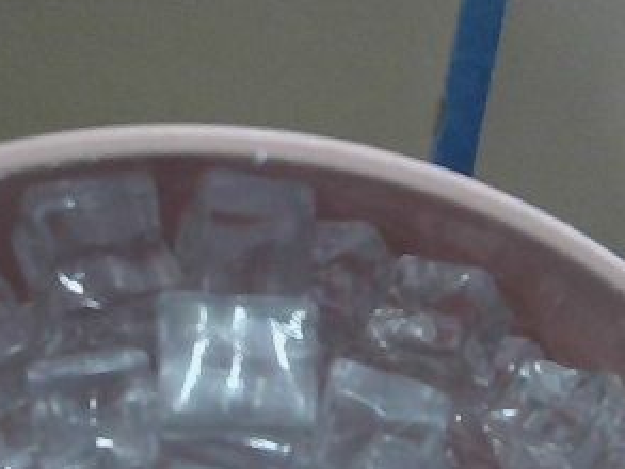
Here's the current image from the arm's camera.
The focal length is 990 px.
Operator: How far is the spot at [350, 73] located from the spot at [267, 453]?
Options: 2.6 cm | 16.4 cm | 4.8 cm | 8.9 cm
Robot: 8.9 cm
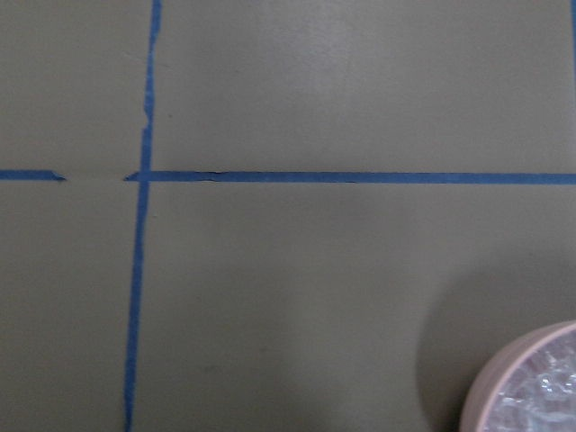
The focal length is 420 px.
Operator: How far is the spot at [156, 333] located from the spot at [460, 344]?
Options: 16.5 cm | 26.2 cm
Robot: 26.2 cm
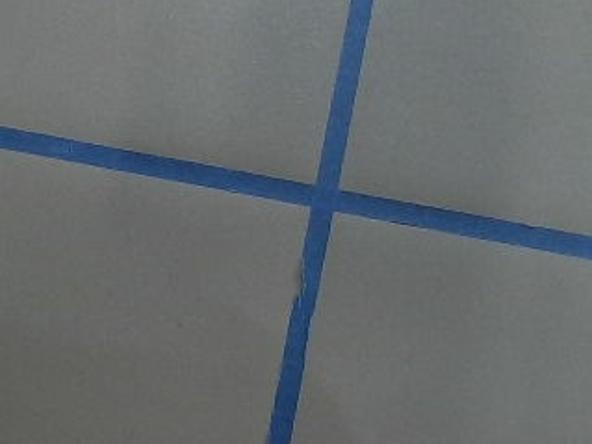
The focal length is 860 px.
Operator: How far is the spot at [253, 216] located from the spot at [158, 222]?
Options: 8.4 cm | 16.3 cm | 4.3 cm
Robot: 4.3 cm
